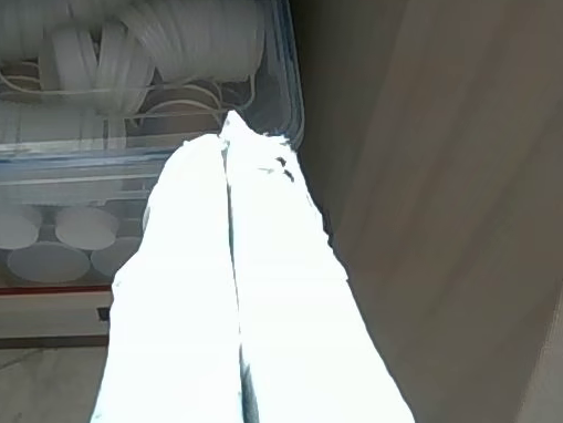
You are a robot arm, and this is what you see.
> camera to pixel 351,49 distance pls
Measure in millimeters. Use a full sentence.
In camera coordinates, pixel 351,49 has a depth of 496 millimeters.
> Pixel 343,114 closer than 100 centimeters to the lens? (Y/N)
Y.
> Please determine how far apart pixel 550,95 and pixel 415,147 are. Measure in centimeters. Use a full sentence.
The distance of pixel 550,95 from pixel 415,147 is about 13.6 centimeters.
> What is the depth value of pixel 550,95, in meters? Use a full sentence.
Pixel 550,95 appears at a camera distance of 0.254 meters.
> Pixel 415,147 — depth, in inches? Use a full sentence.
From the lens, pixel 415,147 is about 15.3 inches away.
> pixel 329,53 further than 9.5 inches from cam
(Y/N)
Y.
